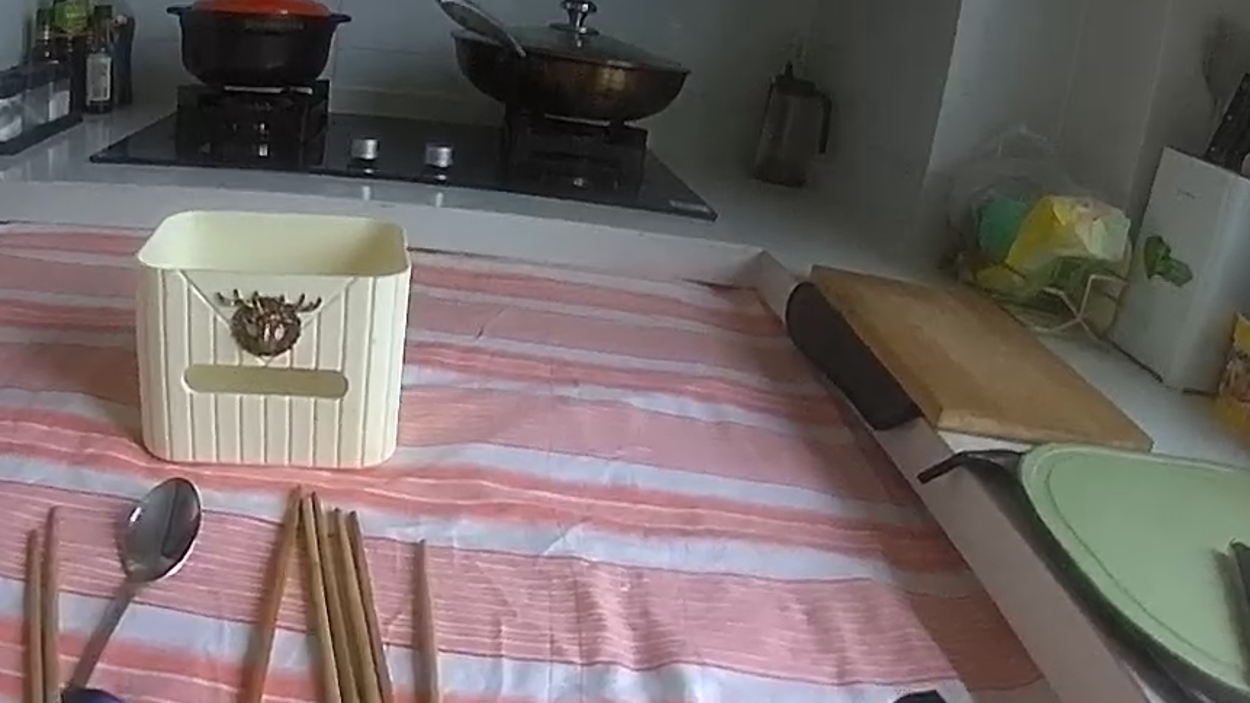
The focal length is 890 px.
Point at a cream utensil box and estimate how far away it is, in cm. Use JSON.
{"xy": [272, 320], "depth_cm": 48.2}
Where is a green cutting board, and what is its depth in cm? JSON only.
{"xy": [1143, 529], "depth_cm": 44.3}
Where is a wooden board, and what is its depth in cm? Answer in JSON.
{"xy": [957, 352], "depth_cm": 66.1}
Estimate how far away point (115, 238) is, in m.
0.860
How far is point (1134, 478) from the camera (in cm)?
50.3
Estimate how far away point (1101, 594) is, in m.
0.379
